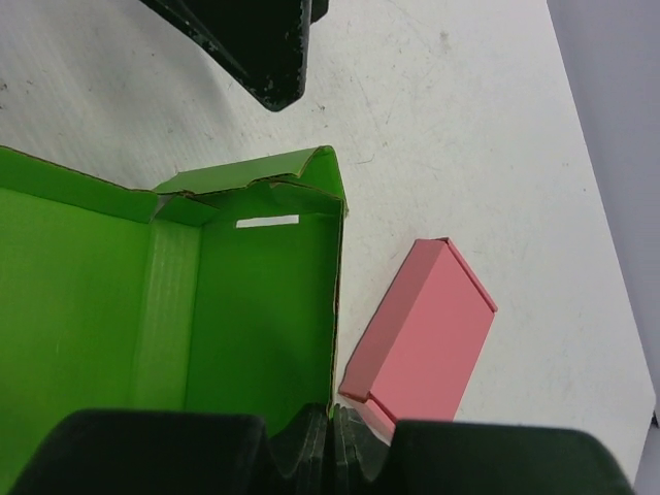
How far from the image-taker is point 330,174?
0.457 ft

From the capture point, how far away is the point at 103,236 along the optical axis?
0.483ft

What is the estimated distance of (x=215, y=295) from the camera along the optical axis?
0.529 feet

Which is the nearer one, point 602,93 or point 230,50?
point 230,50

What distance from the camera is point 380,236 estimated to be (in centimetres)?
27.1

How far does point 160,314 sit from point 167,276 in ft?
0.05

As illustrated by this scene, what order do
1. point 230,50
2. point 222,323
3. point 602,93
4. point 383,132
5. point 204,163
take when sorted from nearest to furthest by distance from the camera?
point 230,50 < point 222,323 < point 204,163 < point 383,132 < point 602,93

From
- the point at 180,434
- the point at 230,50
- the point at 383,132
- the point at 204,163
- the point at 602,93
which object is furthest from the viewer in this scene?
the point at 602,93

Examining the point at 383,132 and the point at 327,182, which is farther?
the point at 383,132

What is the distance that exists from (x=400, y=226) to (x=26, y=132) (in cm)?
21.4

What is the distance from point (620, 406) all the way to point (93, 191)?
69.3cm

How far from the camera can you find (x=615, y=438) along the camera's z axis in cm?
54.4

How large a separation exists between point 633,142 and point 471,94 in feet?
1.05

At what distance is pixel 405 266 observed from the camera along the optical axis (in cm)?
27.7

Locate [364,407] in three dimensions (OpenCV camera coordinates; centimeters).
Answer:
(2.1, 9.1, 22.8)

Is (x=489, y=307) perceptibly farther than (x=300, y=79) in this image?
Yes

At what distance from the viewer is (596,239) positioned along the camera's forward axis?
0.53m

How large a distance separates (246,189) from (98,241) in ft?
0.19

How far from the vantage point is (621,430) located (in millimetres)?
561

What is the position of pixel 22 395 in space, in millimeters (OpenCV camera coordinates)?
(-97, 47, 127)

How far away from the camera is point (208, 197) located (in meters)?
0.15

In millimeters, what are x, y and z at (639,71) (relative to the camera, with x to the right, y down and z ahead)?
(373, -209, 481)

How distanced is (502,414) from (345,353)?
0.20 metres
